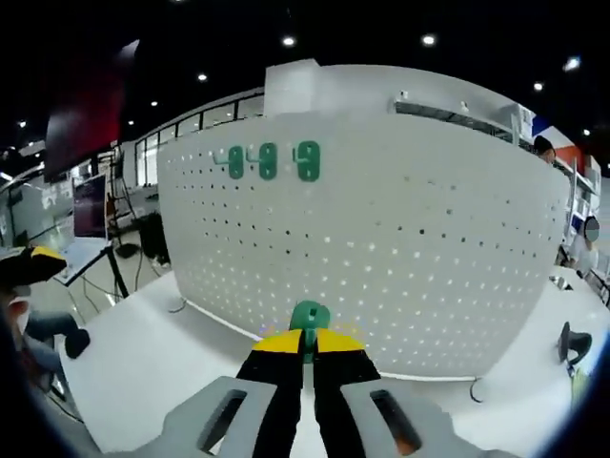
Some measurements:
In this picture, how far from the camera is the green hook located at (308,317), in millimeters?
Around 123 millimeters.
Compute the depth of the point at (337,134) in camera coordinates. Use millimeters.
Around 185 millimeters.
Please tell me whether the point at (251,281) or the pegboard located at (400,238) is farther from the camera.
The point at (251,281).
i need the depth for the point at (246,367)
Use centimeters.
Around 6.5 centimeters.
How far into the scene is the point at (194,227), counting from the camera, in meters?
Around 0.314 meters.
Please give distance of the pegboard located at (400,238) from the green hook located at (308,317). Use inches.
Around 5.2 inches.
